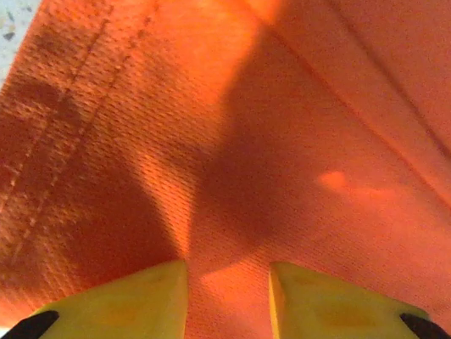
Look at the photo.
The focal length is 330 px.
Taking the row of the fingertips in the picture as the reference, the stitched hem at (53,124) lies above it.
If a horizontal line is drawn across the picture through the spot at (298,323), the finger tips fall above it.
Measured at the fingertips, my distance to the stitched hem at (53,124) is 6 cm.
